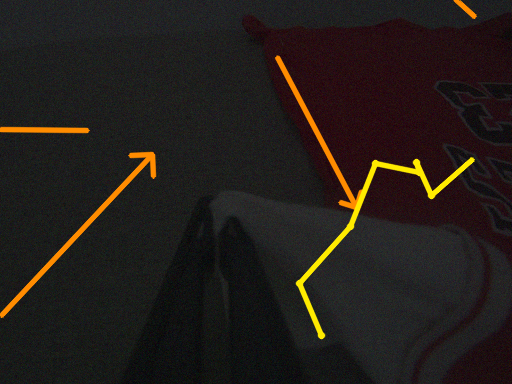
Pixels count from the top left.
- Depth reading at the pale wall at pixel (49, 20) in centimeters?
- Approx. 42.2 centimetres.
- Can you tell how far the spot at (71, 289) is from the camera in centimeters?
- Approx. 12.3 centimetres.
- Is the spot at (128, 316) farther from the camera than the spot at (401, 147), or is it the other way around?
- The spot at (401, 147).
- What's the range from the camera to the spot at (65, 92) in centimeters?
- Approx. 21.5 centimetres.
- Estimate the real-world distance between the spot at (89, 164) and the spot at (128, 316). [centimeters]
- Approx. 10.5 centimetres.
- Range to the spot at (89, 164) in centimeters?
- Approx. 16.6 centimetres.
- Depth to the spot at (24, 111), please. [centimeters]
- Approx. 19.8 centimetres.
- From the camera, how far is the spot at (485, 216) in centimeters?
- Approx. 16.1 centimetres.
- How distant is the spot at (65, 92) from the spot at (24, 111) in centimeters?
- Approx. 3.8 centimetres.
